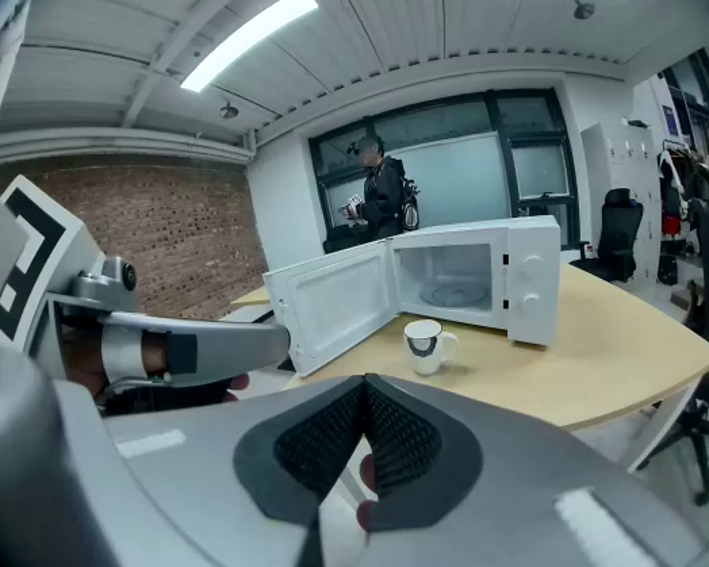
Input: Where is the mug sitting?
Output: The mug is on the wooden-topped table, in front of the open microwave.
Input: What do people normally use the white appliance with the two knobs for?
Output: It is a microwave, normally used for heating food and drinks.
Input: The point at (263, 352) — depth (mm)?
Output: Looks like 123 mm.
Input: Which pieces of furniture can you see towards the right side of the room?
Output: A table, black office chairs and lockers.
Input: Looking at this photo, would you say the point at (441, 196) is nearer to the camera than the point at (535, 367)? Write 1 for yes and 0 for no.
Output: 0
